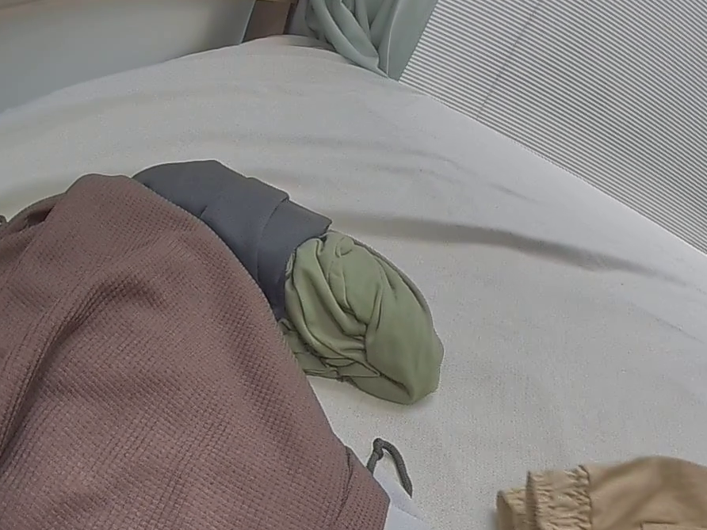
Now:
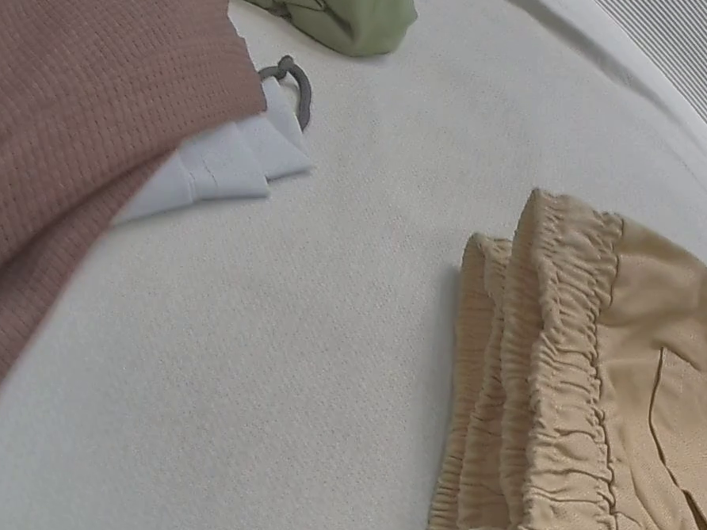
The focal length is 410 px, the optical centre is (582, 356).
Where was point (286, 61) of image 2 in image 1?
[378, 442]
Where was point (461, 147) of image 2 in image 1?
[507, 449]
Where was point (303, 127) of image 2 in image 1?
[410, 494]
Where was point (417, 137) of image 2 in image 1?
[478, 459]
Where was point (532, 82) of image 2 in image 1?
[534, 336]
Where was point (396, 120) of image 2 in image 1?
[461, 451]
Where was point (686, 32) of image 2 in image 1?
[639, 157]
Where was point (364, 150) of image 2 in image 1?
[452, 492]
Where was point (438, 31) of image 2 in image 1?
[455, 330]
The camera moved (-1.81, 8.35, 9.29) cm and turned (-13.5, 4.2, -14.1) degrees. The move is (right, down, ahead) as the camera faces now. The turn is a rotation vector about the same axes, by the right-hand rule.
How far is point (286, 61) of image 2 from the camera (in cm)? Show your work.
Same point in image 1: (378, 442)
Lens distortion: too large to triangulate
Estimated depth: about 11.6 cm
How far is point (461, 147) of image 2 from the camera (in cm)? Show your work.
Same point in image 1: (507, 449)
Lens distortion: too large to triangulate
Estimated depth: about 18.2 cm
